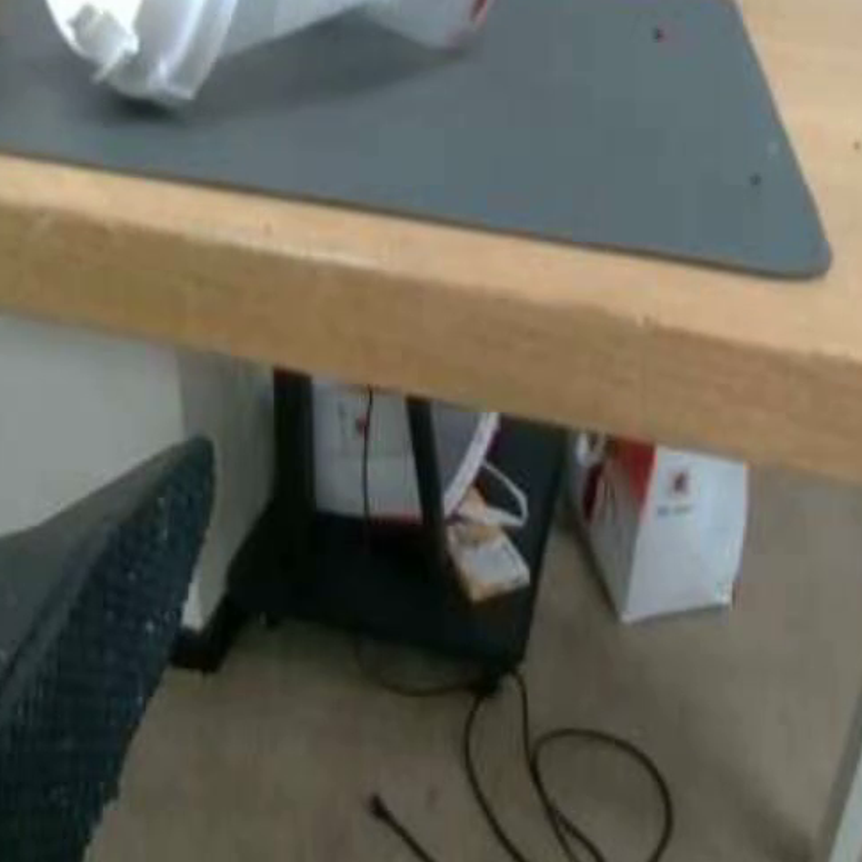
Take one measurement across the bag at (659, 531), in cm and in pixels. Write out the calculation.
True span ≈ 24.5 cm
Edges: (583, 527), (743, 537)
Span in pixels = √((743 - 583)² + (537 - 527)²) = 160 px
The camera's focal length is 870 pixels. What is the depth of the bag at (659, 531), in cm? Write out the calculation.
Depth = focal length · true span / span in pixels = 870 · 24.5 / 160 = 133.2 cm
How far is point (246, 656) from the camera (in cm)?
119.5
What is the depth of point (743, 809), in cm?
108.1
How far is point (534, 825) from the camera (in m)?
1.036
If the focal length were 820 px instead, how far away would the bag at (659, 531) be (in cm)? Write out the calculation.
Depth = focal length · true span / span in pixels = 820 · 24.5 / 160 = 125.6 cm
